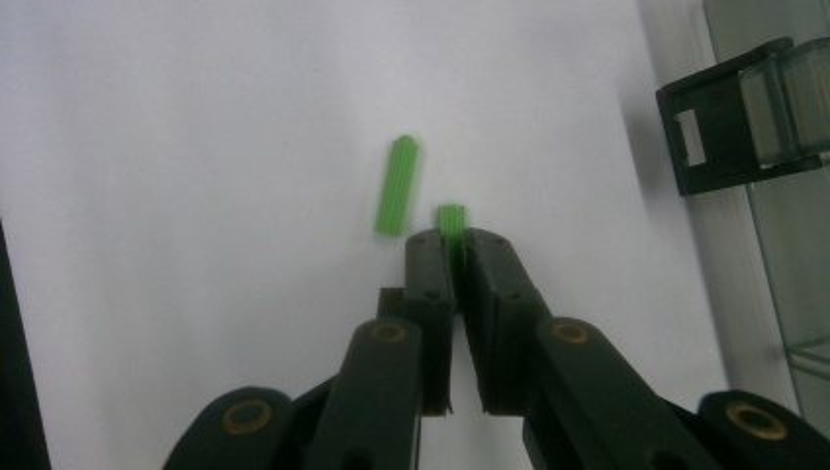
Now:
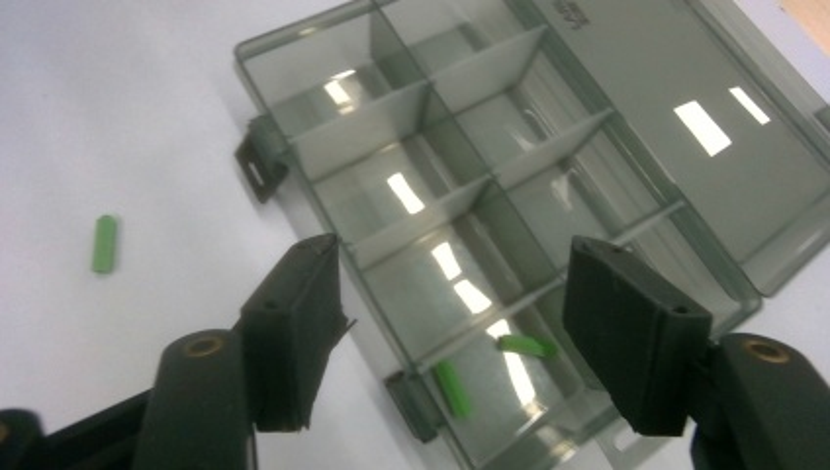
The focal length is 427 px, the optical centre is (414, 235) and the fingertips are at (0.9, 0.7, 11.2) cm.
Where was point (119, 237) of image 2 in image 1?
[416, 177]
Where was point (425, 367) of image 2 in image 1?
out of view
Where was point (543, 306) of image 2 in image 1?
out of view
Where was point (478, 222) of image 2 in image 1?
out of view
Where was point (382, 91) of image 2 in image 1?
out of view
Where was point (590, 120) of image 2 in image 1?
out of view
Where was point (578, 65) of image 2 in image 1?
out of view
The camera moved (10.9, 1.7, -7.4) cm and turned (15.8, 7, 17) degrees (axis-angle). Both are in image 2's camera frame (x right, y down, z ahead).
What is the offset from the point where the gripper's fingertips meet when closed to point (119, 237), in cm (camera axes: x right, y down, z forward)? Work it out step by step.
In image 1: (416, 177)
Lens distortion: small
Without the rotation = (416, 177) rotated by (-15.8, -7, -17) degrees = (364, 304)
Parallax in x = 364 - 119 = 245 px
Pixels from centre = 364 - 414 = -50 px
Depth = (focal length * move right - pixels from centre * move ahead) / parallax = (427 * 10.9 - (-50) * (-7.4)) / 245 = (4654.3 - 370) / 245 = 4284.3 / 245 = 17.5 cm
Right of the camera = (x - centre x) * depth / focal length = (119 - 414) * 17.5 / 427 = -12.1 cm
Down from the camera = (y - centre y) * depth / focal length = (237 - 235) * 17.5 / 427 = 0.1 cm
From the fingertips = (right, down, depth) - fingertips = (-12.1, 0.1, 17.5) - (0.9, 0.7, 11.2) = (-13.0, -0.6, 6.3) cm
If I closed now, would that point be between the fingertips? no
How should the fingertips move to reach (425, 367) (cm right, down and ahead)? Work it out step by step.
In image 1: out of view, so can't triangulate
Depth: about 14.3 cm
Right of the camera = (x - centre x) * depth / focal length = (425 - 414) * 14.3 / 427 = 0.4 cm
Down from the camera = (y - centre y) * depth / focal length = (367 - 235) * 14.3 / 427 = 4.4 cm
From the fingertips = (right, down, depth) - fingertips = (0.4, 4.4, 14.3) - (0.9, 0.7, 11.2) = (-0.5, 3.7, 3.1) cm
If I closed now, would that point be between the fingertips? no
